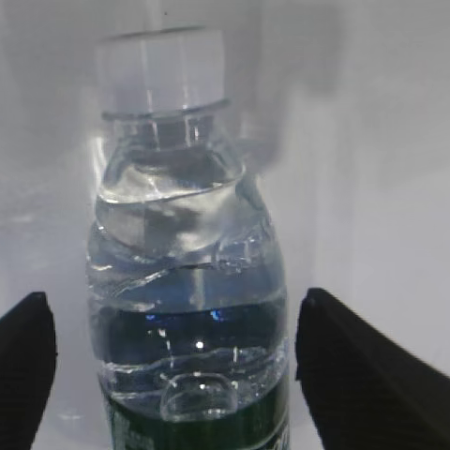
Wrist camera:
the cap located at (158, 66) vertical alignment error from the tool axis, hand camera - 0.05 meters up
